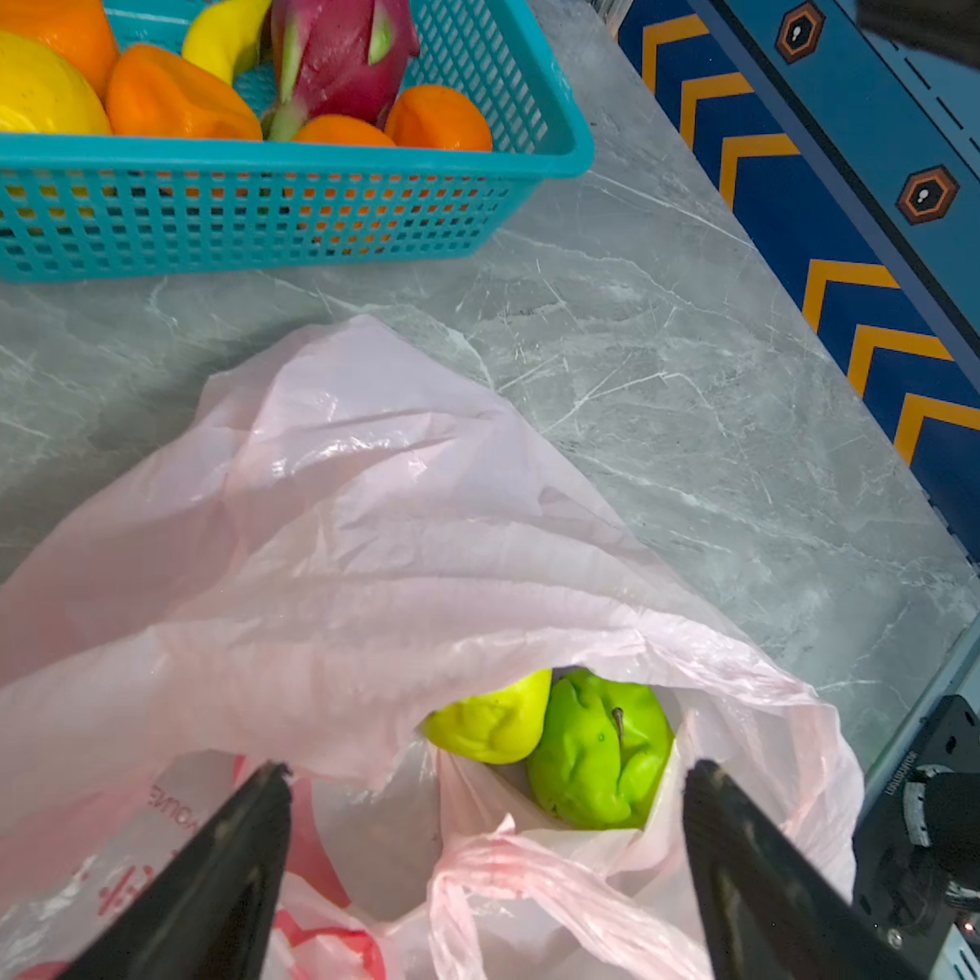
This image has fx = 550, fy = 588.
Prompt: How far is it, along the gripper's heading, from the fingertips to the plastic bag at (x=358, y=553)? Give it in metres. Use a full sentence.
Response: The forward offset of the plastic bag at (x=358, y=553) from the gripper's fingertips along the tool axis is 0.066 metres.

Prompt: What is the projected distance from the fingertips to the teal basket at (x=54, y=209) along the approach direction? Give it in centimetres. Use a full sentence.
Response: Only counting the approach direction, the teal basket at (x=54, y=209) is forward of the fingertip plane by 19.9 centimetres.

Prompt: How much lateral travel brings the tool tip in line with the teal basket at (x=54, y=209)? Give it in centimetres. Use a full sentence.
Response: The left/right gap between the gripper fingers and the teal basket at (x=54, y=209) measures 18.3 centimetres left.

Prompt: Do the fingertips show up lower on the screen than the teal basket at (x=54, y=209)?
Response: Yes.

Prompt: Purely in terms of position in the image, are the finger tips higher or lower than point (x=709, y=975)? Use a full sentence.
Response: In the image, the finger tips appear higher than point (x=709, y=975).

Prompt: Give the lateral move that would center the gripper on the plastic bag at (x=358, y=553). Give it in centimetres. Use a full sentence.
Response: Measured left/right from the fingertips, the plastic bag at (x=358, y=553) sits 3.5 centimetres left.

